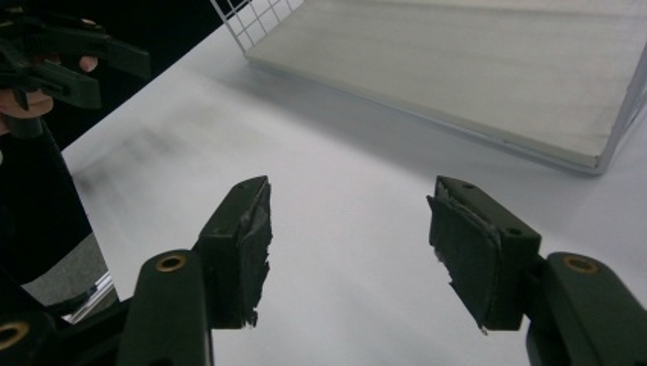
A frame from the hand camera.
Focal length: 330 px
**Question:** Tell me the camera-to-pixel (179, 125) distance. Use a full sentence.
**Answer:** Pixel (179, 125) has a depth from the camera of 16.0 inches.

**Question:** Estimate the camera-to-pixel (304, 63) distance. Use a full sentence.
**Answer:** From the lens, pixel (304, 63) is about 14.4 inches away.

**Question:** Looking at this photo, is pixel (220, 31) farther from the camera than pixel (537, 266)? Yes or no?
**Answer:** yes

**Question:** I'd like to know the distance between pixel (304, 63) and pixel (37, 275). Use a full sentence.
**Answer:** The distance from pixel (304, 63) to pixel (37, 275) is 55.6 inches.

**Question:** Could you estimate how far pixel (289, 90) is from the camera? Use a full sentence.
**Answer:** The z-distance from the camera to pixel (289, 90) is 14.3 inches.

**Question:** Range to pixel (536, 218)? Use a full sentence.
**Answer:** The distance from the camera to pixel (536, 218) is 7.5 inches.

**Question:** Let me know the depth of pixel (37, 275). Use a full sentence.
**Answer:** The z-distance from the camera to pixel (37, 275) is 47.6 inches.

